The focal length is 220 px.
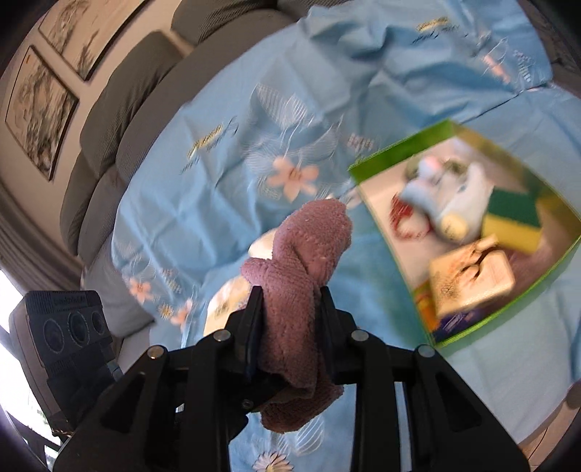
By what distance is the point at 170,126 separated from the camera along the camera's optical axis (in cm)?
42.7

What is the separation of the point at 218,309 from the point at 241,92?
39.6 centimetres

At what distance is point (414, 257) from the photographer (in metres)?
0.247

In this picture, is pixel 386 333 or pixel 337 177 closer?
pixel 386 333

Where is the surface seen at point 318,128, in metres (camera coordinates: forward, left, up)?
(0.351, -0.046, 0.188)

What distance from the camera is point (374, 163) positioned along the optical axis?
316mm

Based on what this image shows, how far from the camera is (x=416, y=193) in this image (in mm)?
201

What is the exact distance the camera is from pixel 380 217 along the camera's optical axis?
1.051 ft

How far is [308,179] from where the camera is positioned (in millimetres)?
407

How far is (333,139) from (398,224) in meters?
0.195

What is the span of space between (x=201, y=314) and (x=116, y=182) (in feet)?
1.898

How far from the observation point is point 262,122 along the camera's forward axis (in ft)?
1.185

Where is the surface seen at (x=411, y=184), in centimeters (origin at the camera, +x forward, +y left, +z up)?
(20.1, -12.3, 5.5)

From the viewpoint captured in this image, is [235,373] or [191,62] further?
[191,62]

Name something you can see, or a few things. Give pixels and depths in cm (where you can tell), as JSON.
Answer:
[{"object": "green box", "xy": [395, 250], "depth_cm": 26.9}, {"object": "blue plush toy", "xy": [446, 200], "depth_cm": 18.4}, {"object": "tissue pack", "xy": [472, 279], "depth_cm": 13.8}, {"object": "towel", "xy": [309, 250], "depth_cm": 12.0}, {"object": "yellow-green sponge", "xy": [512, 217]}]

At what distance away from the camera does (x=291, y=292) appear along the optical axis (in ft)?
0.327

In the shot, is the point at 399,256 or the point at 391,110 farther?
the point at 391,110

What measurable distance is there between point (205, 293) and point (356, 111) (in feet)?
1.850
